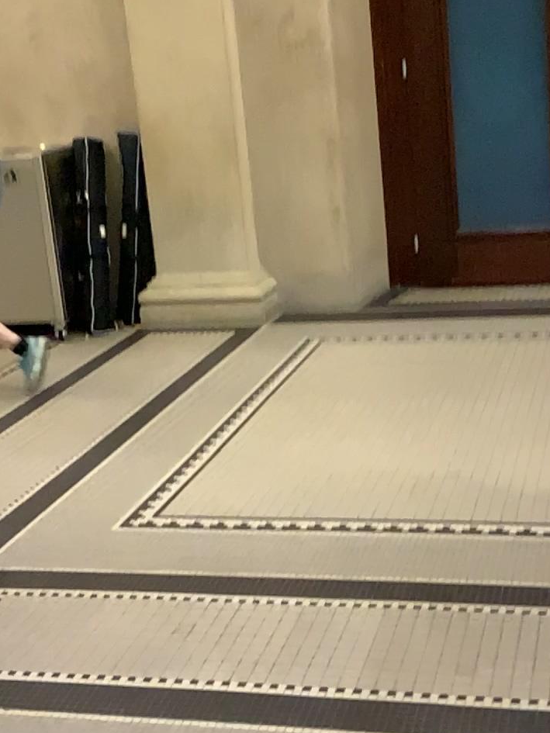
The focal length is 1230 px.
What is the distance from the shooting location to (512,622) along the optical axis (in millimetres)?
3139

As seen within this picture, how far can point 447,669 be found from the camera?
2.93 metres

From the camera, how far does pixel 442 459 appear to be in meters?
4.33

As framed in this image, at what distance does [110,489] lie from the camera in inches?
171

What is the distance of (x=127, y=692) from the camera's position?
9.74 feet

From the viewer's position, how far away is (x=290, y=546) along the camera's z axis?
375 centimetres

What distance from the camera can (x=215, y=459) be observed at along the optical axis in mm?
4547

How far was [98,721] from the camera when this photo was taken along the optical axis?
9.37ft
